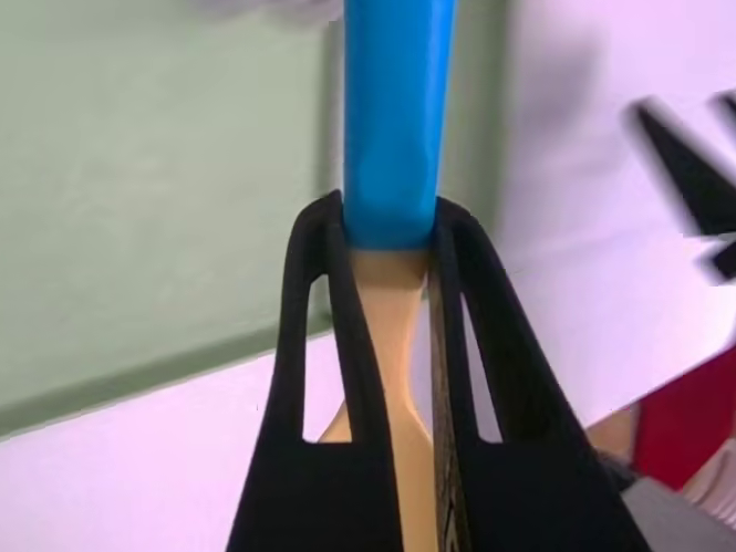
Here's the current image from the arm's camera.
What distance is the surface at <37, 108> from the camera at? 24.3 centimetres
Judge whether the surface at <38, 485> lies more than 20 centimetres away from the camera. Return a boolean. true
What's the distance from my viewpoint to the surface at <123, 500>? 32.3 centimetres
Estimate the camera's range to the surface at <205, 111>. 28.3 centimetres
